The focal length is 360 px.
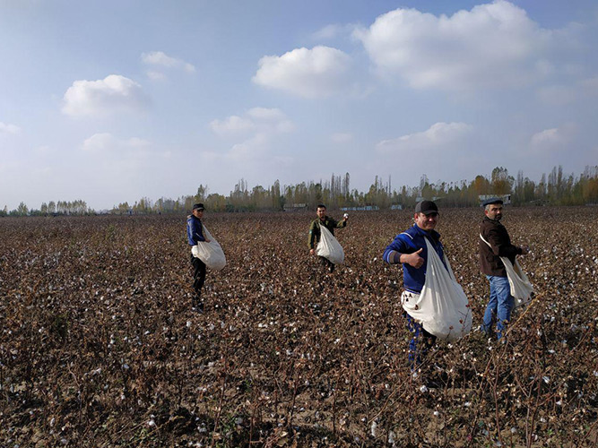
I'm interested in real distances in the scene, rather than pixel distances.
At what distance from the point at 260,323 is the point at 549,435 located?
333cm

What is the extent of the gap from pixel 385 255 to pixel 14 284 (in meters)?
7.89

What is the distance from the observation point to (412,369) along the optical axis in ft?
10.0

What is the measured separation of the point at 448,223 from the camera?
19.8 m

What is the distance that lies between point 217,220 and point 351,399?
25315 millimetres

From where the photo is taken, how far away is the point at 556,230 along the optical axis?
13912mm

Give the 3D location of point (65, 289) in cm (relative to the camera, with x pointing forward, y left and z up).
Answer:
(661, 427, -121)

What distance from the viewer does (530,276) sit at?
7.00 m

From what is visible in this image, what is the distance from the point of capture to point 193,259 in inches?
246

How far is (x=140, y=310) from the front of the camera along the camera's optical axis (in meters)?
5.39

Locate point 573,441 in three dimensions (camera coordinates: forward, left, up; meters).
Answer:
(2.48, -1.95, -1.54)

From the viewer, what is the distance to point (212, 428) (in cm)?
298

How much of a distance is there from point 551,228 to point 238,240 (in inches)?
528

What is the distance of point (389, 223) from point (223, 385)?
18.7m

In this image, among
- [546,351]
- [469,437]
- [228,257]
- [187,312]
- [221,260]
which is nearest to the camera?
[469,437]

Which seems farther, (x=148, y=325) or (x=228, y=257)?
(x=228, y=257)

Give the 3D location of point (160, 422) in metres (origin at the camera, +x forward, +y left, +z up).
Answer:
(3.07, 1.19, -1.70)

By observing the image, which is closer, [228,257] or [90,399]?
[90,399]

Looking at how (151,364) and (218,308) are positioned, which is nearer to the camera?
(151,364)

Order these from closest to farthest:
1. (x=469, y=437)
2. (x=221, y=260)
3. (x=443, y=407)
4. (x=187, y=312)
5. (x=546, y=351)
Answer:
(x=469, y=437) < (x=443, y=407) < (x=546, y=351) < (x=187, y=312) < (x=221, y=260)

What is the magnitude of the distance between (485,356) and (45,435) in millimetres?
4195

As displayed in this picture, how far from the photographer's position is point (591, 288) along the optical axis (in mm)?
6353

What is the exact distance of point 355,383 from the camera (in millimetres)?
3299
